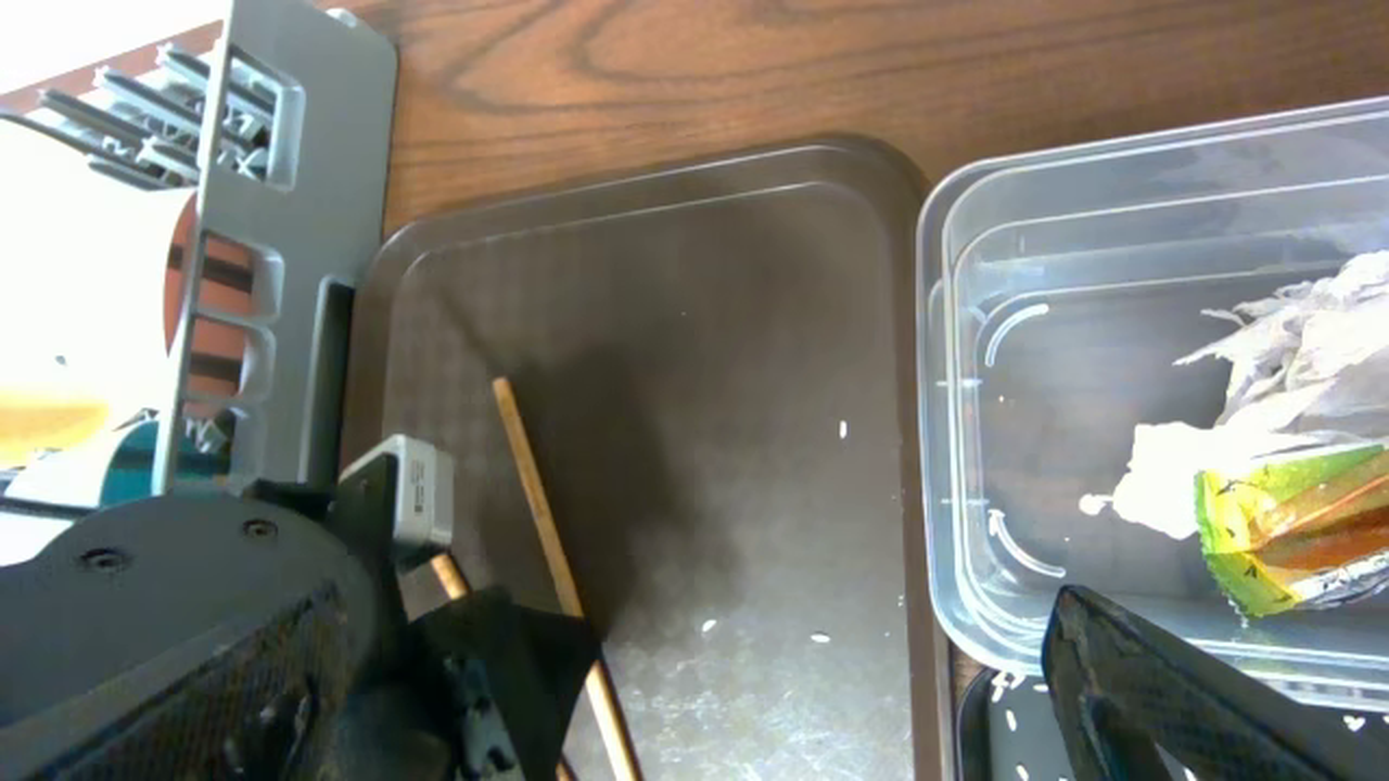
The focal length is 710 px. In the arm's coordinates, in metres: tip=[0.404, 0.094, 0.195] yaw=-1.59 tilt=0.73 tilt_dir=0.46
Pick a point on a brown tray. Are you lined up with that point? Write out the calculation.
Brown tray: at (682, 302)
Where the gripper would land, going straight down: (882, 573)
Gap right in the image: about -0.085 m
Gap up in the image: about 0.120 m
Image right, in the arm's axes = (cos(yaw), sin(yaw)) = (cos(-1.59), sin(-1.59)) = (-0.019, -1.000)
Image up, in the arm's axes = (-sin(yaw), cos(yaw)) = (1.000, -0.019)
Move = gap right * image right + gap up * image up = -0.085 * (-0.019, -1.000) + 0.120 * (1.000, -0.019) = (0.122, 0.083) m
New position = tip + move = (0.404, 0.094) + (0.122, 0.083) = (0.526, 0.177) m
Distance to move = sqrt(0.122^2 + 0.083^2) = 0.148 m
Lined up (within 0.02 m)? 0.148 >= 0.02, so no
